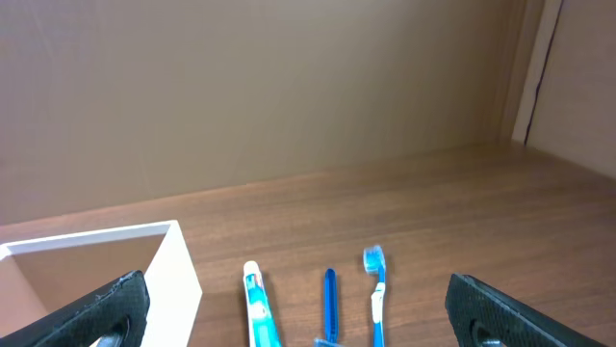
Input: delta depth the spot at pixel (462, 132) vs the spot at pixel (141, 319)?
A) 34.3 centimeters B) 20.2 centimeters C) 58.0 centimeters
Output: C)
